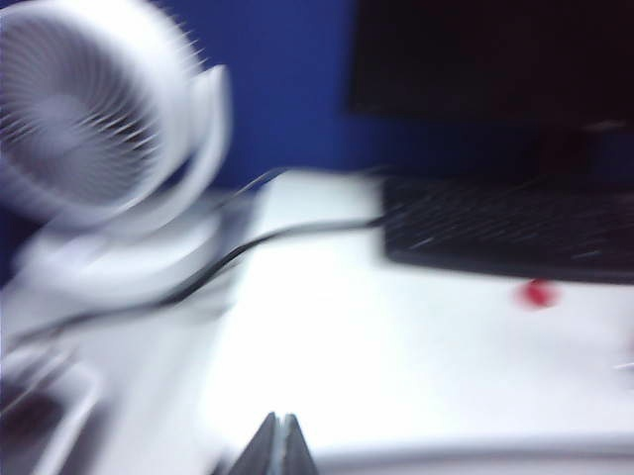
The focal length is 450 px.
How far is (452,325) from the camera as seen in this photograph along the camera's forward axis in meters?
0.431

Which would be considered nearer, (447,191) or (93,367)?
(93,367)

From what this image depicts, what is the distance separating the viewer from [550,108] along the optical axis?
1.701 feet

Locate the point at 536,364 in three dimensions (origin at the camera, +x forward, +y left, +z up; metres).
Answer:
(0.396, -0.185, -0.110)

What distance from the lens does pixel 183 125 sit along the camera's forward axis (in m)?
0.445

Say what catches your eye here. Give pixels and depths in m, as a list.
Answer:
- cap (539,292): 0.466 m

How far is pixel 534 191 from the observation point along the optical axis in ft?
1.974

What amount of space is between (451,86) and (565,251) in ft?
0.747

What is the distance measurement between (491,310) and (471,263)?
0.064 m

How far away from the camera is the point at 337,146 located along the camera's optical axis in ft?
2.285

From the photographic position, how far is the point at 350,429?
32.8 cm

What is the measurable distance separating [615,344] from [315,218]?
1.154 ft

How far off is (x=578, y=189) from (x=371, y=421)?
469 millimetres

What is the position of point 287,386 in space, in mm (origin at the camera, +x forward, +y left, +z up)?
(357, 30, -117)

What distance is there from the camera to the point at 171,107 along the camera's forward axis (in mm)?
417

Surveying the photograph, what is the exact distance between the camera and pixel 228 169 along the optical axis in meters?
0.725

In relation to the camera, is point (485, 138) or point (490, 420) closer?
point (490, 420)
